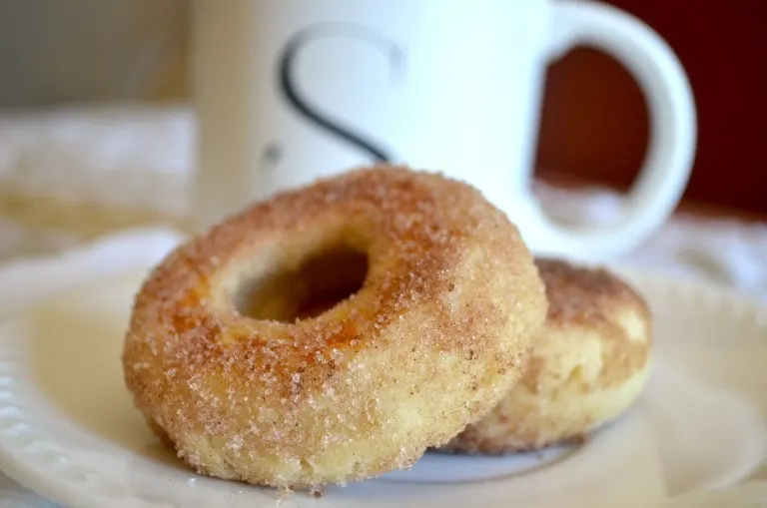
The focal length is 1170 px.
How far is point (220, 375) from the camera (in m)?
0.21
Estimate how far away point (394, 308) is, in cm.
20.7
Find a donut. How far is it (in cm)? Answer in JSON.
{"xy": [335, 327], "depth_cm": 20.8}
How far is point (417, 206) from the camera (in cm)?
23.2
